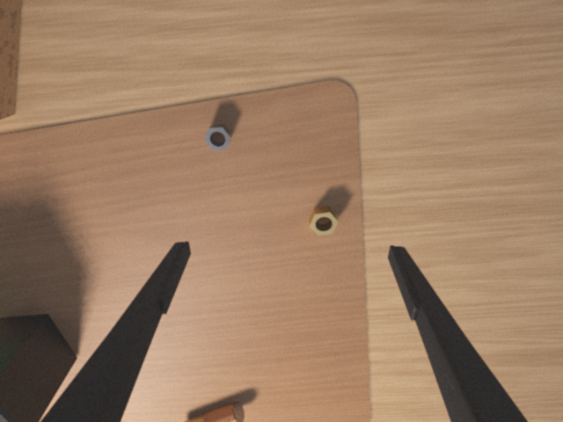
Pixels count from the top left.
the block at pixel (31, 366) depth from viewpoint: 24.2 cm
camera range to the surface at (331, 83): 17.5 cm
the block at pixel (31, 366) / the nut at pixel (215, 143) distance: 21.5 cm
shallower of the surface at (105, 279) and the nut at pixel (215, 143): the nut at pixel (215, 143)
